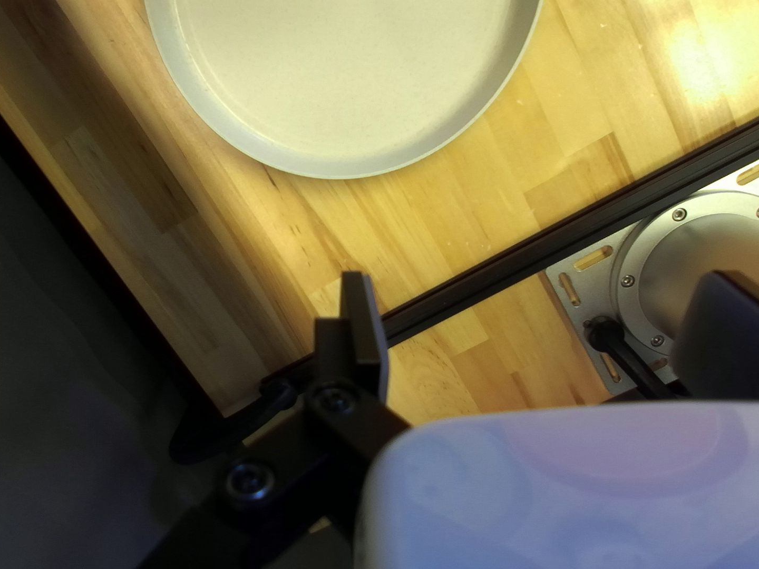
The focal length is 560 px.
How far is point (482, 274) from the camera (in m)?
0.420
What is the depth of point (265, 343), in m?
0.456
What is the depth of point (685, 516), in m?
0.064
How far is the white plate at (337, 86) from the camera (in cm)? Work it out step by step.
Real span ≈ 21.2 cm
Edge pixels: (179, 89), (500, 89)
Span in pixels = 500 - 179 = 321 px
Depth = focal length × real span / span in pixels = 560 × 21.2 / 321 = 37.0 cm
